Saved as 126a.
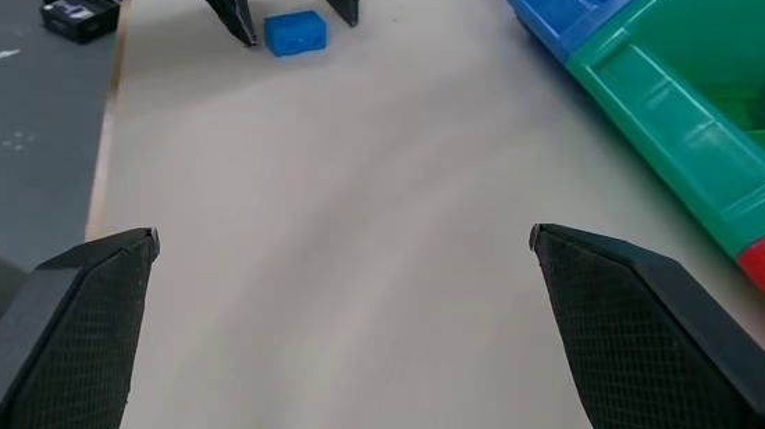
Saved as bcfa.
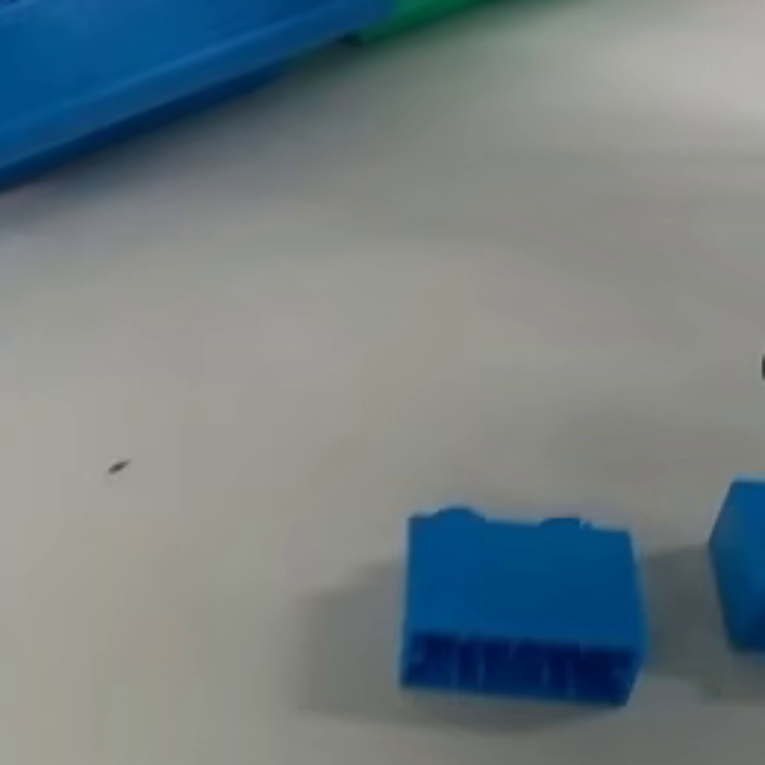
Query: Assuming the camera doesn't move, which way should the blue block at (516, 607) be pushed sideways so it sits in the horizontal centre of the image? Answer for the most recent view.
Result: left
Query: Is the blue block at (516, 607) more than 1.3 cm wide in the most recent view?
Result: Yep
